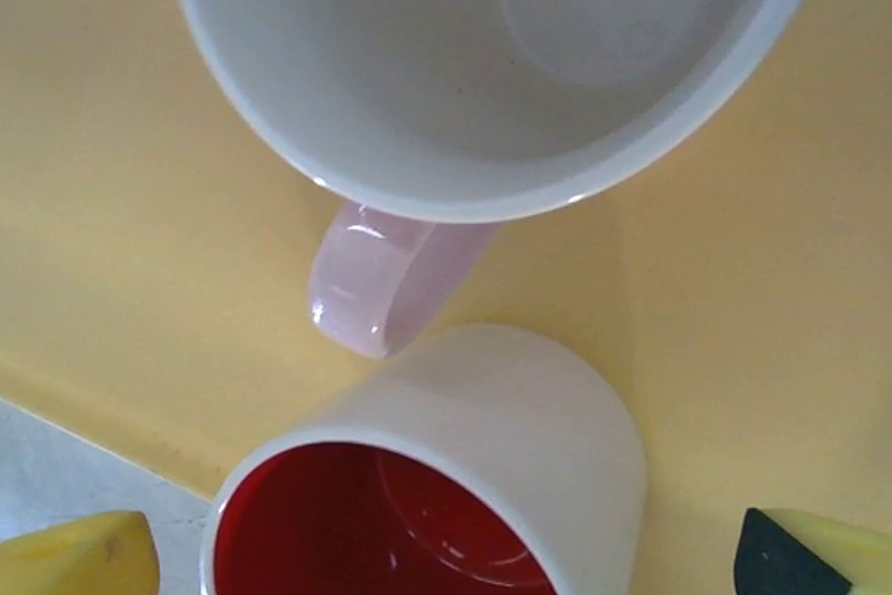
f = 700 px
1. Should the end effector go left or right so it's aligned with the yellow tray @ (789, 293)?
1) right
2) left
1
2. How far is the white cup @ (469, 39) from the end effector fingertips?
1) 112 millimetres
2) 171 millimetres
1
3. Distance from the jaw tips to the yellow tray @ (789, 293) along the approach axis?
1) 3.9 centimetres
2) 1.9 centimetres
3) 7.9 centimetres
3
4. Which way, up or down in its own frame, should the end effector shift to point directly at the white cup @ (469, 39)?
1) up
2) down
1
